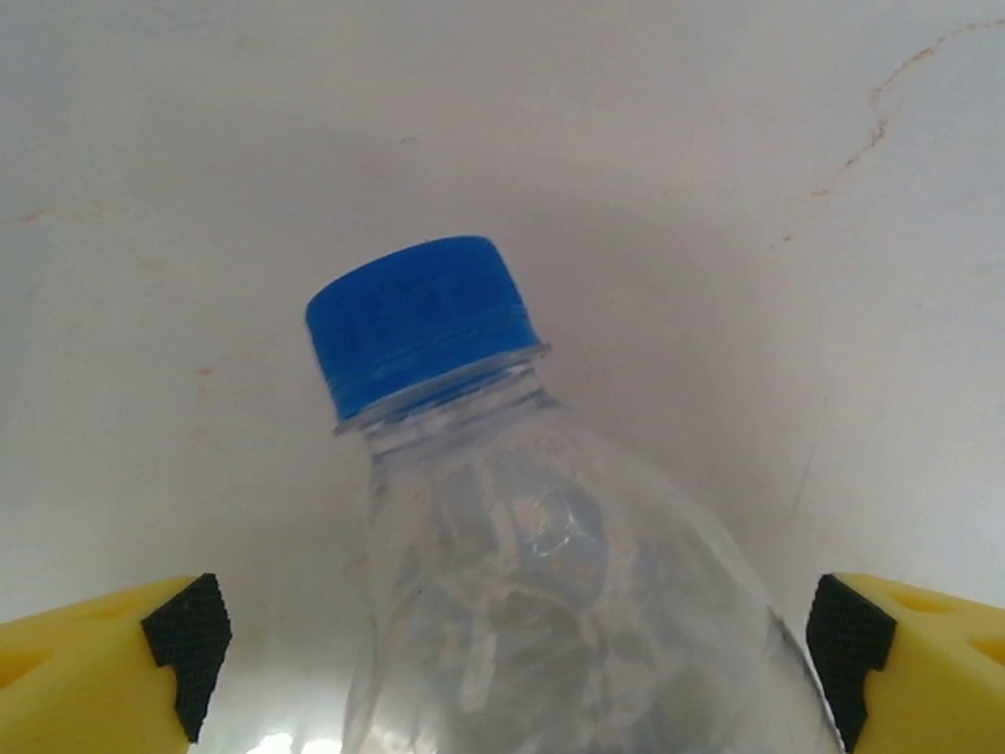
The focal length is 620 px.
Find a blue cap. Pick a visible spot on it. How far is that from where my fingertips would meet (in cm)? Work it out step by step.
Where the fingertips would meet: at (513, 606), depth ≈ 9.4 cm
Blue cap: at (431, 310), depth ≈ 7.6 cm
Ahead = object depth − fingertip depth = 7.6 − 9.4 = -1.8 cm
Right of the fingertips ≈ -1.0 cm
Down from the fingertips ≈ -4.3 cm
Straight-line distance = √(ahead² + right² + down²) = √((-1.8)² + (-1.0)² + (-4.3)²) = 4.8 cm
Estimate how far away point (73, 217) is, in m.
0.112
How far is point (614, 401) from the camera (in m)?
0.120
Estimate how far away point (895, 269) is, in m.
0.127
